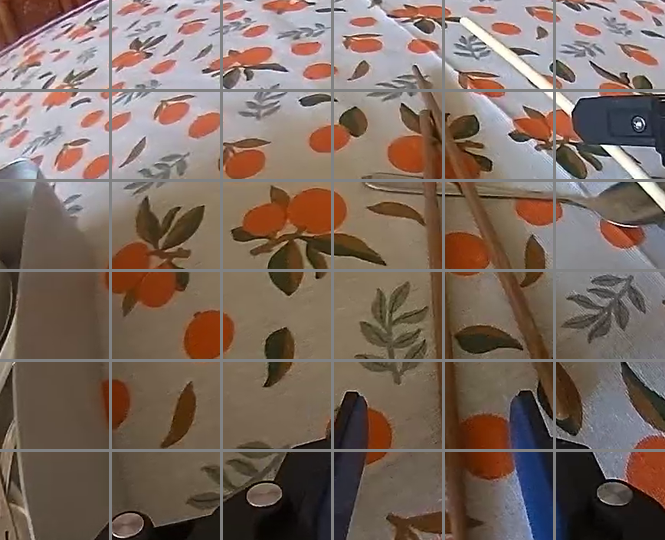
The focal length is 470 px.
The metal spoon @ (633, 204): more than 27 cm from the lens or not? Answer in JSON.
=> {"estimate": false}
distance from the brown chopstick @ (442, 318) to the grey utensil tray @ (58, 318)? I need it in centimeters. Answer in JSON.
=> {"estimate_cm": 13.8}
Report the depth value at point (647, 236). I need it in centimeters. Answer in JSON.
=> {"estimate_cm": 16.6}
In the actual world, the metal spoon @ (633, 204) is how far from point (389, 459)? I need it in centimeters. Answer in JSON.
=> {"estimate_cm": 15.1}
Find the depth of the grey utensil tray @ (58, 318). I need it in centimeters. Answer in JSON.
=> {"estimate_cm": 14.8}
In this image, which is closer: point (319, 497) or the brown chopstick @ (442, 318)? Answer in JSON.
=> {"estimate": "point (319, 497)"}
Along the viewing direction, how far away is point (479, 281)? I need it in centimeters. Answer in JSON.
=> {"estimate_cm": 16.6}
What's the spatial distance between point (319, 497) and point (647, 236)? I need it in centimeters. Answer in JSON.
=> {"estimate_cm": 17.0}
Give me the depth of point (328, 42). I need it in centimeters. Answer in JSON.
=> {"estimate_cm": 29.6}
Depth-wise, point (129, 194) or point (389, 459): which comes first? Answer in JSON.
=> {"estimate": "point (389, 459)"}
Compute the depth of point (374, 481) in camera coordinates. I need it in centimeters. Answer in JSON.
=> {"estimate_cm": 13.0}
